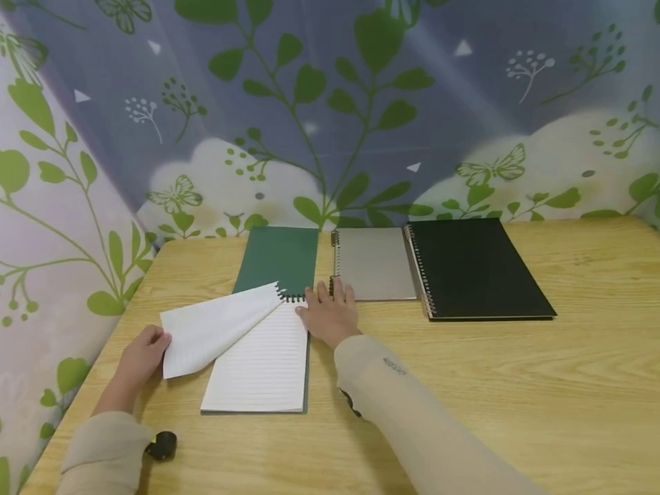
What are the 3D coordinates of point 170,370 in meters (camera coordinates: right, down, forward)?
(-0.228, 0.195, 0.482)

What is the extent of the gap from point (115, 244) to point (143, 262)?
0.10m

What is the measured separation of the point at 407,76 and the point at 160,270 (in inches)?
24.23

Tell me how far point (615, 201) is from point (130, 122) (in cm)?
90.6

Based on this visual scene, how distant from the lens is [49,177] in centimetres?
47.6

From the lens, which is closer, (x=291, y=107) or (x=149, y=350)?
(x=149, y=350)

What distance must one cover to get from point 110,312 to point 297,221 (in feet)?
1.31

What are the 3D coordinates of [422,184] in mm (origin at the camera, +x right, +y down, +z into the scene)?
(172, -131, 662)

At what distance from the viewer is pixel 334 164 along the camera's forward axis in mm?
628

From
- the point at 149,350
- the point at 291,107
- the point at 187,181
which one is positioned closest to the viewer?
the point at 149,350

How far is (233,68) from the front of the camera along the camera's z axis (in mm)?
508

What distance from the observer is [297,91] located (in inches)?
21.03

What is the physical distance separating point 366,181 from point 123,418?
0.54m

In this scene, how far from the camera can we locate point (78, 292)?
1.720ft

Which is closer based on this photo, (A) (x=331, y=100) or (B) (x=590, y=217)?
(A) (x=331, y=100)

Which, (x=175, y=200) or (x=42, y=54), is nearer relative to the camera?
(x=42, y=54)

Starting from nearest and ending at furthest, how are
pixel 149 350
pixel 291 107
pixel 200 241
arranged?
pixel 149 350 → pixel 291 107 → pixel 200 241

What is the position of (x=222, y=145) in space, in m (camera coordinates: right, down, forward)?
(-0.193, -0.203, 0.608)

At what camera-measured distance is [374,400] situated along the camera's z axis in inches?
14.04

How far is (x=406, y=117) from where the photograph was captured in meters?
0.55

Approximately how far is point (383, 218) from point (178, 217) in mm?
441

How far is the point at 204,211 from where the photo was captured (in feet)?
2.40

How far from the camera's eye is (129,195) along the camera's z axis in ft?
2.32
